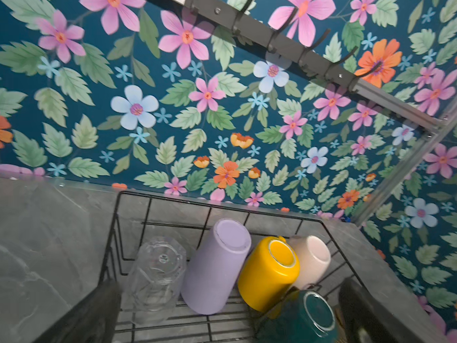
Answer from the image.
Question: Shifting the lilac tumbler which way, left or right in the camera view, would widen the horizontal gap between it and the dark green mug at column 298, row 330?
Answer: left

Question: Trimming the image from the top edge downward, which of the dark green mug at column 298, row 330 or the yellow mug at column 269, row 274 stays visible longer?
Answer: the dark green mug

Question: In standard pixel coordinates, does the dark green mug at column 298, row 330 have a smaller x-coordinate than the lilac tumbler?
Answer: no

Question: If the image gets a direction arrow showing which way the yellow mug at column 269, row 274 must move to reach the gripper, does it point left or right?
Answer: left

